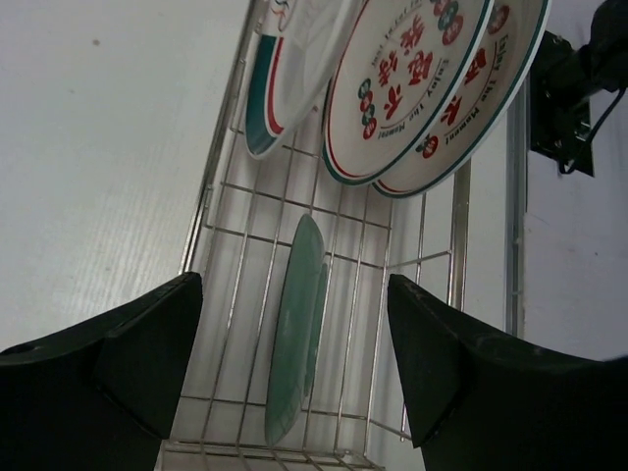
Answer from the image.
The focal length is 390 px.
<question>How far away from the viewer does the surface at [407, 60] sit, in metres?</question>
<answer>0.285 metres</answer>
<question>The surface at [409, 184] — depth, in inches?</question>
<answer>11.3 inches</answer>
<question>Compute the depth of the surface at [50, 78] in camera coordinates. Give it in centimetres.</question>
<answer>33.3 centimetres</answer>
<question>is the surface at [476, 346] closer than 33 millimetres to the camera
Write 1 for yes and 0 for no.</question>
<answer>0</answer>
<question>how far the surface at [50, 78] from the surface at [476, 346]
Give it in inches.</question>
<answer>15.7 inches</answer>
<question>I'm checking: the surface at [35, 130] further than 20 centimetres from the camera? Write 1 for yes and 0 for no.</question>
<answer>1</answer>
